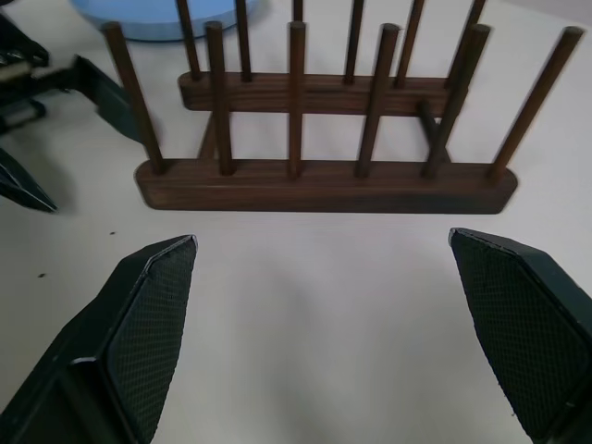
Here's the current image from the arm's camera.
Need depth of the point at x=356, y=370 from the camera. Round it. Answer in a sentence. The camera sees the point at x=356, y=370 at a depth of 15 cm.
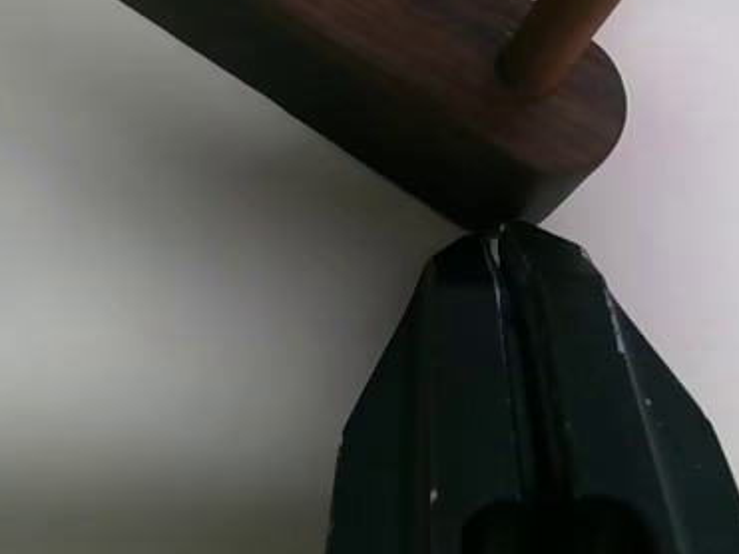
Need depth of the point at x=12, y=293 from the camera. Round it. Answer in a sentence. The camera sees the point at x=12, y=293 at a depth of 10 cm.
